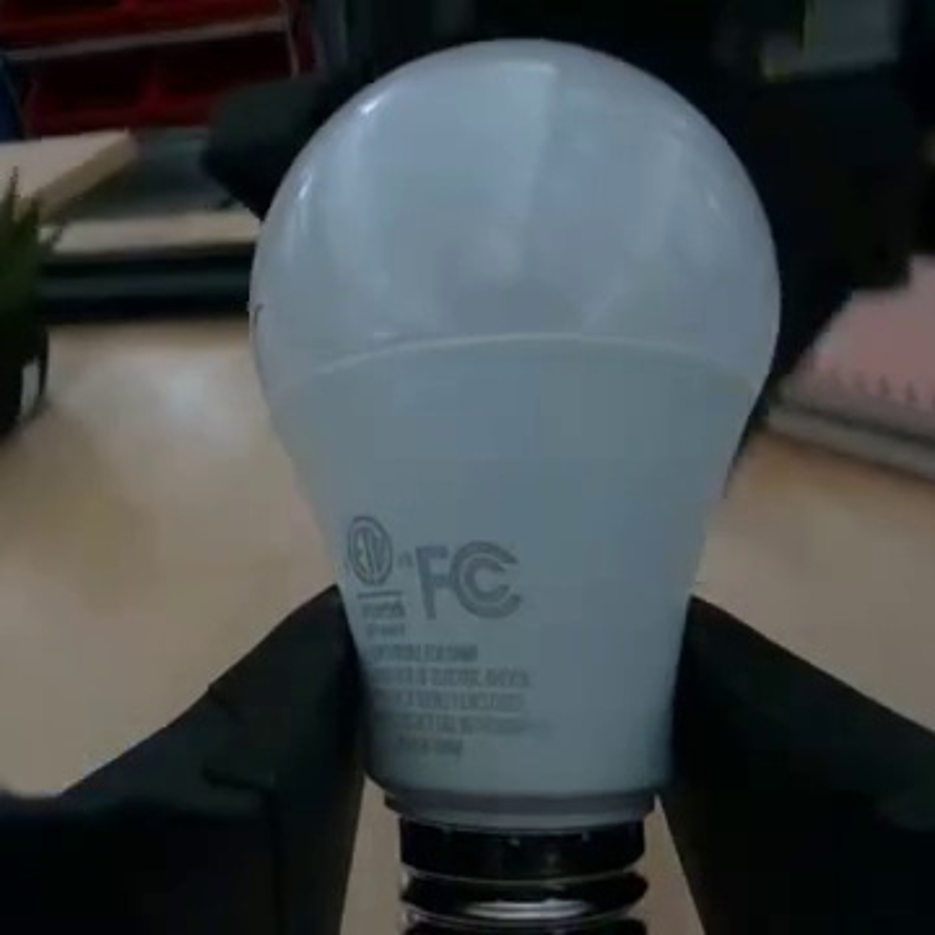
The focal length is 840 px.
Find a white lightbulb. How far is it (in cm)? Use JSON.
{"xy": [515, 276], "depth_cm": 7.6}
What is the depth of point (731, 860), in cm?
7.7
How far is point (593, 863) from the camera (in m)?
0.085
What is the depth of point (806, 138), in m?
0.144
